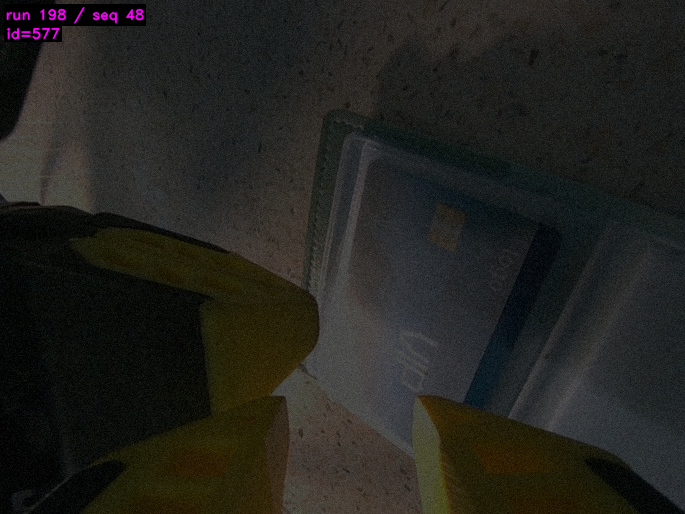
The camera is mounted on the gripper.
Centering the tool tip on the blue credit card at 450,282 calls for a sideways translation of 1.1 inches right.
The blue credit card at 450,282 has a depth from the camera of 4.5 inches.
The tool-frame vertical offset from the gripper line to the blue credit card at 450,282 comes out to 0.6 inches up.
